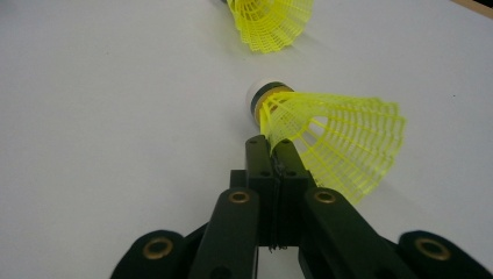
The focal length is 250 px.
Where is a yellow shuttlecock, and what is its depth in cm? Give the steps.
Location: (271, 20)
Endpoints: (236, 26), (304, 26)
Span in the image = 304 - 236 = 68 px
Physical span: about 5.5 cm
Distance = focal length * physical span / span in the image = 250 * 5.5 / 68 = 20.2 cm
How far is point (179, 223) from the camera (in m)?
0.121
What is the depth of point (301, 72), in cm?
19.5
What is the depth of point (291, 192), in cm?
7.7
